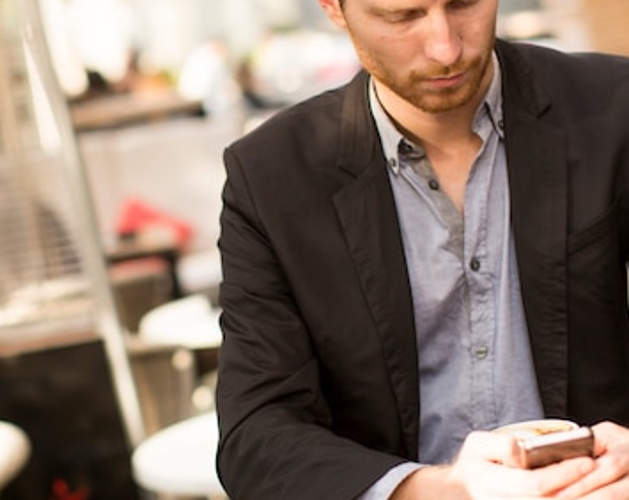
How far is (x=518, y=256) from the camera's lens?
214 centimetres

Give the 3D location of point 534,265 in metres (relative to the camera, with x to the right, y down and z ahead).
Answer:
(0.28, 0.02, 2.14)

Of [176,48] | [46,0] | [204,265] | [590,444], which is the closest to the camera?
[590,444]

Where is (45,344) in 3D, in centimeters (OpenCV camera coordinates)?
(-75, 26, 470)

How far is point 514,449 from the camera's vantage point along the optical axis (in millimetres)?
1797

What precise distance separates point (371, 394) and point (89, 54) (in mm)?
21857

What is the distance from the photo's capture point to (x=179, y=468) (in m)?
3.62

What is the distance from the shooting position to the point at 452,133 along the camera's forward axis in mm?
2202

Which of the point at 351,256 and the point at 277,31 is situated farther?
the point at 277,31

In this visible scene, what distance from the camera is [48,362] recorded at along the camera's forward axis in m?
4.71

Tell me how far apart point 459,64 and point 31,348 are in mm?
2890

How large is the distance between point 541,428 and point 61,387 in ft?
9.96

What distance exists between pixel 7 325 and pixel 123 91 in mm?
13041

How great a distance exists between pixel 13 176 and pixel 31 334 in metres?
0.46

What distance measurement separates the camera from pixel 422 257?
2.17m

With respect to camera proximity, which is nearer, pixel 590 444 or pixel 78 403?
pixel 590 444

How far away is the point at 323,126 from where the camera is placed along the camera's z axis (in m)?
2.25

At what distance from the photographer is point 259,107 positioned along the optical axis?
1350 cm

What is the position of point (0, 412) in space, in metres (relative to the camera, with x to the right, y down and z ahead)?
(-0.87, 0.45, 4.71)

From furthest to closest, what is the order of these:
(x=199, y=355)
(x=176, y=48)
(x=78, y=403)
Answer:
(x=176, y=48), (x=199, y=355), (x=78, y=403)

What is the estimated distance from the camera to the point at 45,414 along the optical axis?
4.72m

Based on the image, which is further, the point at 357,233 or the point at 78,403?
the point at 78,403

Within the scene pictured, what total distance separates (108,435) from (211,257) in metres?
4.52
